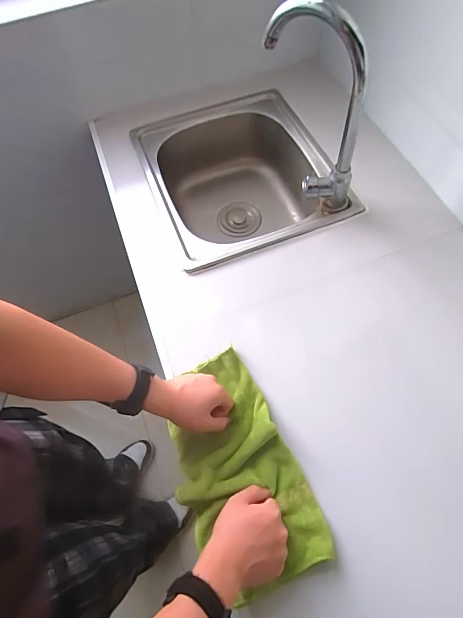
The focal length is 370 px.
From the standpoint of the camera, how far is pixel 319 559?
45.0 centimetres

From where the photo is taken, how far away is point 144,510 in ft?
3.31

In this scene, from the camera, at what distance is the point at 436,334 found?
664 mm

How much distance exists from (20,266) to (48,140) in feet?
1.19

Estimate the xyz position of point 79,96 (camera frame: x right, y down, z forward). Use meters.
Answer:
(-0.336, -0.470, 0.821)

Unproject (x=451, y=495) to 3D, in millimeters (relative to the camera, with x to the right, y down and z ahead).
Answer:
(383, 326, 641)

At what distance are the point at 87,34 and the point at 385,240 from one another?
725mm

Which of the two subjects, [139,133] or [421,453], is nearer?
[421,453]

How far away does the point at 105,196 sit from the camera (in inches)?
37.46

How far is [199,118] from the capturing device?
0.86 metres

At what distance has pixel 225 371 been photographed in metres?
0.57

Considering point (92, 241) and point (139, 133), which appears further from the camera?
point (92, 241)

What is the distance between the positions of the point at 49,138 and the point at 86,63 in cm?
18.7

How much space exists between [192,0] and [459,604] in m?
1.13

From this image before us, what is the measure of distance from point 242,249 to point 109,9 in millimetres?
546

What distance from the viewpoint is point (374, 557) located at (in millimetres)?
645

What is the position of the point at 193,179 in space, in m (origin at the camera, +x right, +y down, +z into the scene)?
(-0.097, -0.328, 0.935)

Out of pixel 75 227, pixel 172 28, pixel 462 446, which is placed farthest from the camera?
pixel 75 227

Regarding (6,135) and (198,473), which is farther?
(6,135)

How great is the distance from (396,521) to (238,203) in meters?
0.75

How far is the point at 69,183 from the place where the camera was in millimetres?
937

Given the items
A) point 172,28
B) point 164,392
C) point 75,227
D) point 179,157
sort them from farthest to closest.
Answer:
point 75,227 > point 179,157 > point 172,28 > point 164,392

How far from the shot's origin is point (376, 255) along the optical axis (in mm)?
671
